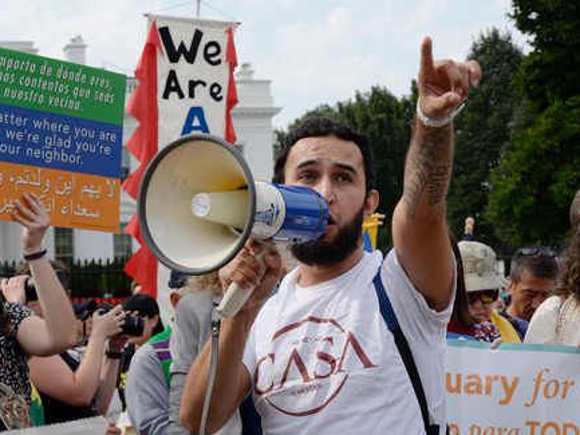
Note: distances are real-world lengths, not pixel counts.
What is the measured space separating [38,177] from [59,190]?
15 cm

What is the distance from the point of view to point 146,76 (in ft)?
22.4

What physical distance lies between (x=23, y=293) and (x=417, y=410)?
2825 mm

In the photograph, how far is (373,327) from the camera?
2054mm

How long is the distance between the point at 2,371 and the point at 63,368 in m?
0.46

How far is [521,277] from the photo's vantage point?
4.72m

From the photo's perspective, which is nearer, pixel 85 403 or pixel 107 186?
pixel 85 403

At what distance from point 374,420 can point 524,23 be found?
79.1ft

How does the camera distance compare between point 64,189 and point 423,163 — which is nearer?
point 423,163

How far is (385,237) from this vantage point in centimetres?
4249

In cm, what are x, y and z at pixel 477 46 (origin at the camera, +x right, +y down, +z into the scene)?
(1019, -931, 4102)

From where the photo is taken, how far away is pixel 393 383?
200cm

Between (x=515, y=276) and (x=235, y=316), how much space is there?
3.14m

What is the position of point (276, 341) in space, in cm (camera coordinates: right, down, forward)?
(-4, 35, 215)

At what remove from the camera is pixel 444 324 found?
2043 mm

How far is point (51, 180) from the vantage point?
4.26 metres

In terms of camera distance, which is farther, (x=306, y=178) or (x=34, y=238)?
(x=34, y=238)

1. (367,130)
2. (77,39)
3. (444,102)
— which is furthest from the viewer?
(367,130)

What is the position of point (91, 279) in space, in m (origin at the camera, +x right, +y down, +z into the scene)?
(-5.48, 1.70, 21.13)

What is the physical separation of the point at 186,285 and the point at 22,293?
112 centimetres

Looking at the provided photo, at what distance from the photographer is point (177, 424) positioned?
10.4 feet

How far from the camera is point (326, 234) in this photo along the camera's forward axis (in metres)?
2.11

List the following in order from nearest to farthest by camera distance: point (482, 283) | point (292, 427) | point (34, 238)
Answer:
1. point (292, 427)
2. point (34, 238)
3. point (482, 283)
